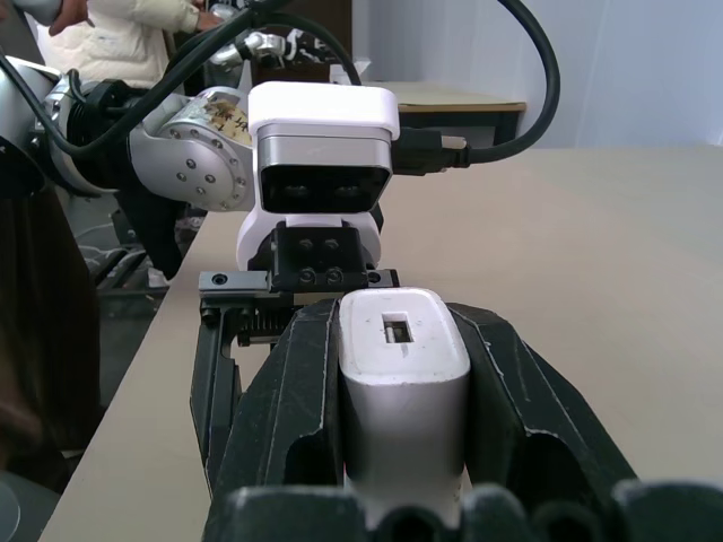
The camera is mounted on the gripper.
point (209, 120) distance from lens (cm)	23.3
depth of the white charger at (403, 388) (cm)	6.8
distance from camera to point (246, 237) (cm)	18.8
